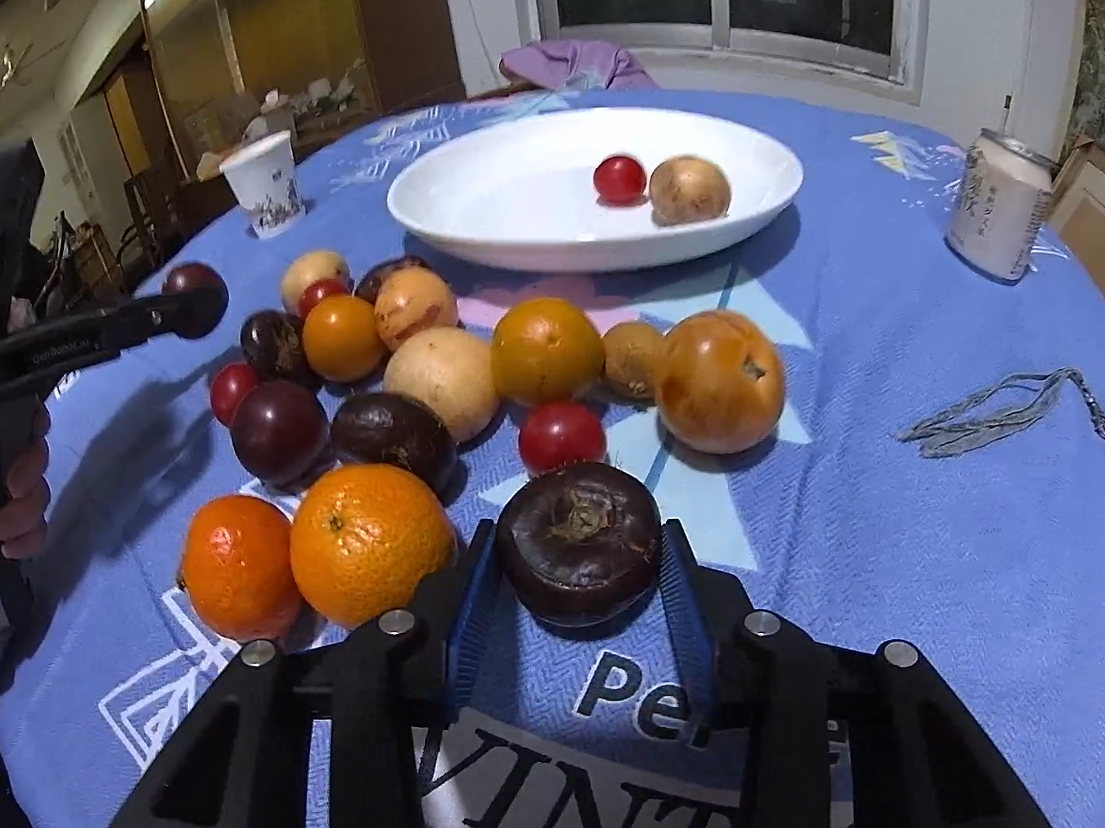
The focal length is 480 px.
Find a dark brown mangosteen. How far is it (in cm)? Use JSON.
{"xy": [580, 543], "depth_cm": 11.1}
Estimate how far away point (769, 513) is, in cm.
13.6
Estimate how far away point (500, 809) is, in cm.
8.5
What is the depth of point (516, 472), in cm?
15.7
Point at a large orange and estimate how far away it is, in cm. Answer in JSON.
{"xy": [370, 543], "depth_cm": 10.2}
